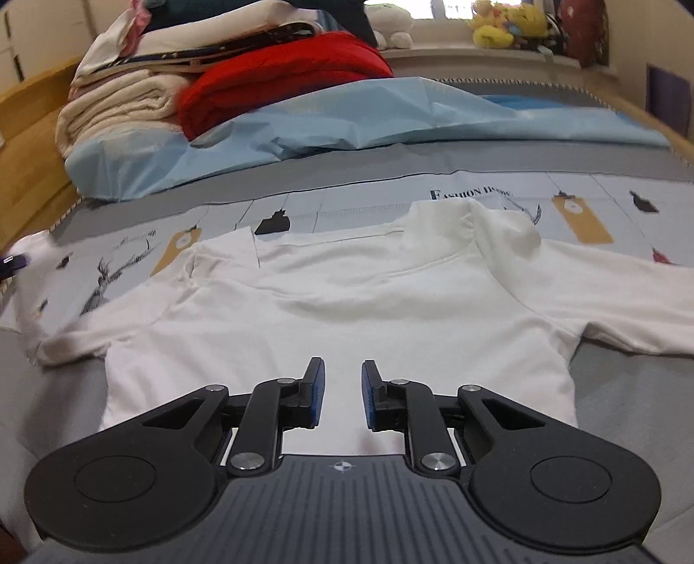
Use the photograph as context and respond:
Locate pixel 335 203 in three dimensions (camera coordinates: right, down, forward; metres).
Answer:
(-0.013, -0.133, 0.479)

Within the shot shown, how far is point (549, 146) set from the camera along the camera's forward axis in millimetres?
510

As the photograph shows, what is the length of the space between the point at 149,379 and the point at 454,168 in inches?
20.87

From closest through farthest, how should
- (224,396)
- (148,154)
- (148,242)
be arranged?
1. (224,396)
2. (148,242)
3. (148,154)

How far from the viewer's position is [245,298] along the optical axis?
359 millimetres

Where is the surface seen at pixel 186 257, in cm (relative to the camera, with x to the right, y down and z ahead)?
(-22.2, -4.8, 42.0)

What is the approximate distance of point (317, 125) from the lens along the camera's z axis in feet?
2.066

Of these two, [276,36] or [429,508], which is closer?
[429,508]

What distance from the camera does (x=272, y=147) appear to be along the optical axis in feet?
2.147

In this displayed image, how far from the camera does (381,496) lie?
0.048 m

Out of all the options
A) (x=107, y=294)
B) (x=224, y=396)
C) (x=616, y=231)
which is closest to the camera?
(x=224, y=396)

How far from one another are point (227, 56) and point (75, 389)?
84.4cm

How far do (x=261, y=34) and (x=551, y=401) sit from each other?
934mm

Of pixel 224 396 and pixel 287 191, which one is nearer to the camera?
pixel 224 396

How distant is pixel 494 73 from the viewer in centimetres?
91.7

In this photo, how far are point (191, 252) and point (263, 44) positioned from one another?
62.6 centimetres

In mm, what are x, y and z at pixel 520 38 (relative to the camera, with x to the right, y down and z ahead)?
(695, -996, 843)

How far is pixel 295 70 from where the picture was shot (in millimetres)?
599

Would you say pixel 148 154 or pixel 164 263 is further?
pixel 148 154

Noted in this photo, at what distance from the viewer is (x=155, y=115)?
2.335 feet

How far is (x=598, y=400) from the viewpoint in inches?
7.60

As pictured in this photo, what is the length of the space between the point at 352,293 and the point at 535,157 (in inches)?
17.57

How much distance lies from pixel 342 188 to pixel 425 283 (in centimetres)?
25.6
